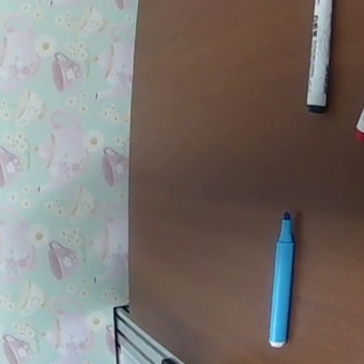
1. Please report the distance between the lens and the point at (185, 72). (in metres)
0.565 m
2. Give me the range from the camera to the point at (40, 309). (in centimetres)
73.9 cm
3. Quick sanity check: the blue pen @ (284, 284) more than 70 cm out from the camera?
No
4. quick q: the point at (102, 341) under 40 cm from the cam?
No
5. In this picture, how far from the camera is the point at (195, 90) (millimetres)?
543 mm
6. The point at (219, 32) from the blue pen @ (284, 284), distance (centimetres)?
28.8 cm
